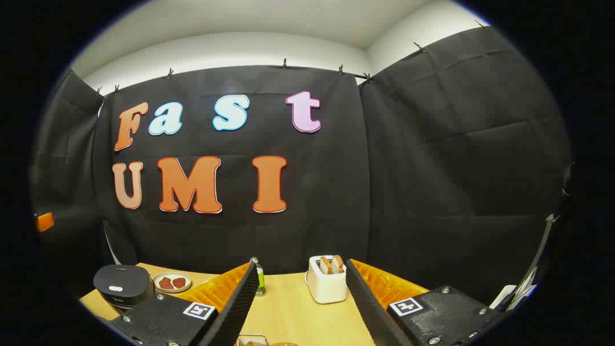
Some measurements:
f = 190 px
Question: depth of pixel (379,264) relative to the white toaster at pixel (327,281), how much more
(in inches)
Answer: I'd say 12.8 inches.

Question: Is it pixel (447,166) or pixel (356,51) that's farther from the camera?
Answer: The more distant is pixel (356,51).

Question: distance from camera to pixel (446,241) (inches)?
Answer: I'd say 20.9 inches.

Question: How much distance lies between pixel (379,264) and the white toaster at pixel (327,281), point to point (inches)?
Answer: Around 19.3 inches.

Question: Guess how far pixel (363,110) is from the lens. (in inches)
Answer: Its depth is about 43.7 inches.

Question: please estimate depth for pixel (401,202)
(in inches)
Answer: Approximately 31.5 inches.

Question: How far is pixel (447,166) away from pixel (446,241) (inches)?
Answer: Around 13.9 inches, point to point.

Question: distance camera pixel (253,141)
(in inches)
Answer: Around 35.3 inches.

